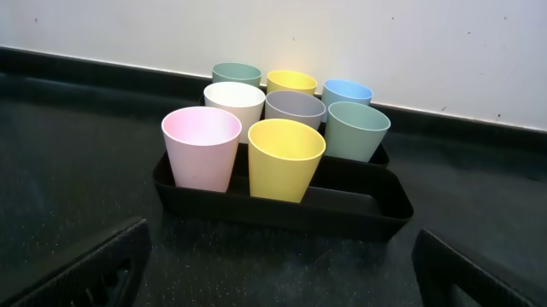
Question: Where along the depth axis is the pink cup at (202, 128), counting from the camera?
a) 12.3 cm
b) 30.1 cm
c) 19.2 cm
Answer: b

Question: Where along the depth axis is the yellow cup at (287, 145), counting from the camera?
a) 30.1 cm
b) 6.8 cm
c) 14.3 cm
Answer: a

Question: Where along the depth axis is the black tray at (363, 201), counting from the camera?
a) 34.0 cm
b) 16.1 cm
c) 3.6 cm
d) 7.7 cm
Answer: a

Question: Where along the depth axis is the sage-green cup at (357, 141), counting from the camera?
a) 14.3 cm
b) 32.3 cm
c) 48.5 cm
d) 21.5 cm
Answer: b

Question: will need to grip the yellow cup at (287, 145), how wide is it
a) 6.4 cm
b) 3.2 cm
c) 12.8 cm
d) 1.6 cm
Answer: a

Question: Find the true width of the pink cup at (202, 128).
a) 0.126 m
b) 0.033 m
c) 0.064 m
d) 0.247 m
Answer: c

